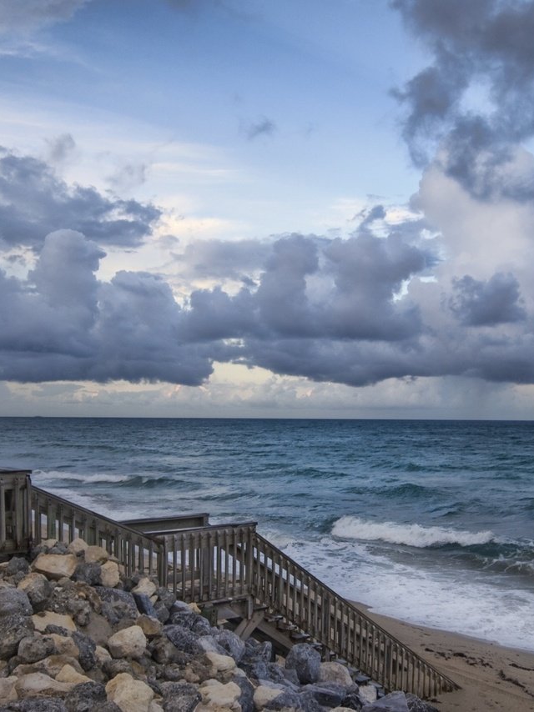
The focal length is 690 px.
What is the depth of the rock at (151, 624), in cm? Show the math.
Edges: (141, 614), (159, 636)
True size ~ 29.4 cm
Size in pixels = sqrt((159 - 141)**2 + (636 - 614)**2) = 28 px
Distance = focal length * true size / size in pixels = 690 * 29.4 / 28 = 724.5 cm
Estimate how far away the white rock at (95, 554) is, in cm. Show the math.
Edges: (83, 554), (109, 554)
True size ~ 30.4 cm
Size in pixels = 109 - 83 = 26 px
Distance = focal length * true size / size in pixels = 690 * 30.4 / 26 = 806.8 cm
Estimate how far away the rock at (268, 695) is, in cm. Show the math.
Edges: (256, 708), (280, 688)
True size ~ 30.0 cm
Size in pixels = sqrt((280 - 256)**2 + (708 - 688)**2) = 31 px
Distance = focal length * true size / size in pixels = 690 * 30.0 / 31 = 667.7 cm
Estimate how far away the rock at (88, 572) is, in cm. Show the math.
Edges: (72, 576), (100, 576)
True size ~ 31.5 cm
Size in pixels = 100 - 72 = 28 px
Distance = focal length * true size / size in pixels = 690 * 31.5 / 28 = 776.2 cm
